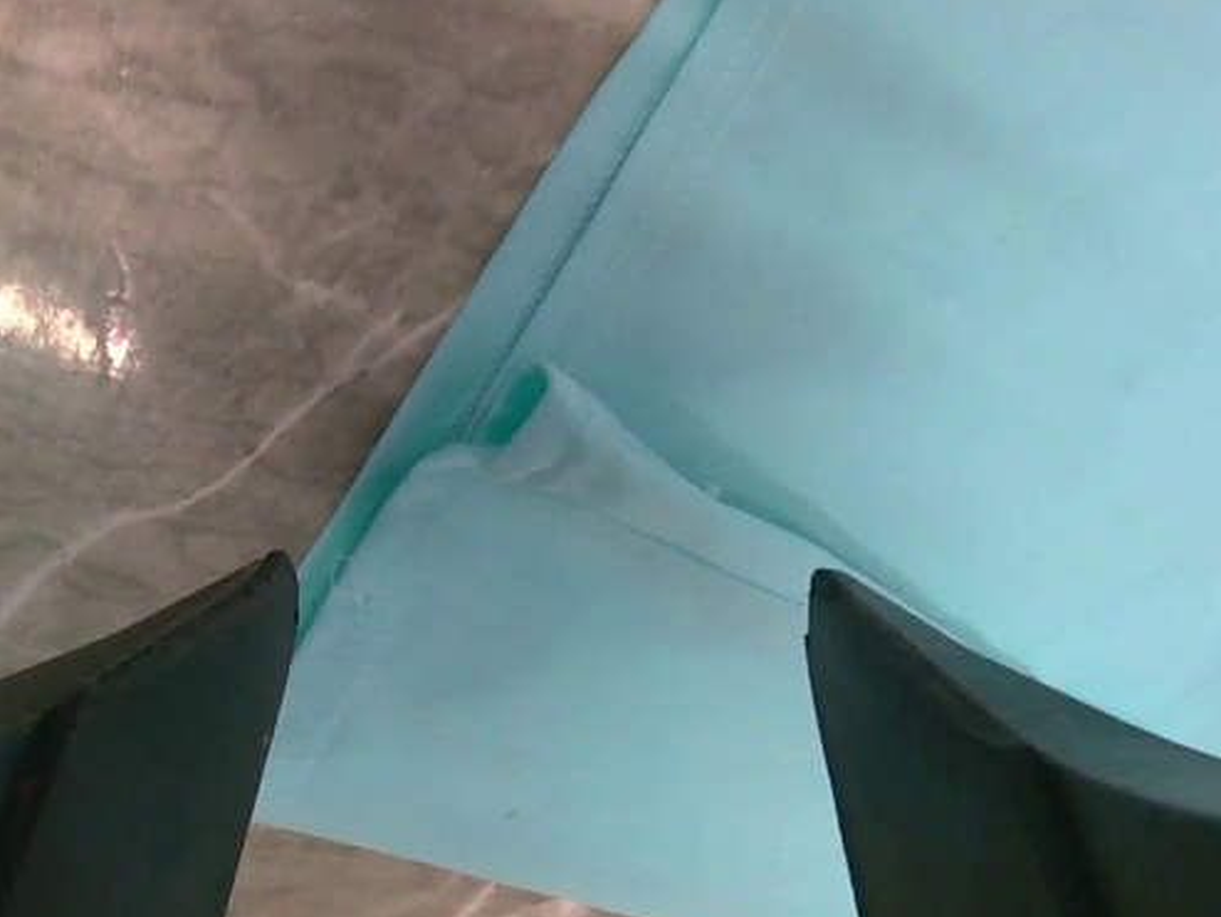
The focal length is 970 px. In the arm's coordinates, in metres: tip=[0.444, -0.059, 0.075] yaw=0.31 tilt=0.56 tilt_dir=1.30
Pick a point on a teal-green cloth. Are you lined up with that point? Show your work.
Teal-green cloth: pixel (945, 268)
Spot straight below the gripper: (468, 443)
Gap right in the image ≈ 0.109 m
Gap up in the image ≈ 0.031 m
Image right, in the arm's axes = (cos(yaw), sin(yaw)) = (cos(0.31), sin(0.31)) = (0.952, 0.305)
Image up, in the arm's axes = (-sin(yaw), cos(yaw)) = (-0.305, 0.952)
Move = gap right · image right + gap up · image up = 0.109 · (0.952, 0.305) + 0.031 · (-0.305, 0.952) = (0.094, 0.063) m
New position = tip + move = (0.444, -0.059) + (0.094, 0.063) = (0.538, 0.004) m
Length of the move = √(0.094² + 0.063²) = 0.113 m
Lined up (within 0.02 m)? 0.113 ≥ 0.02, so no
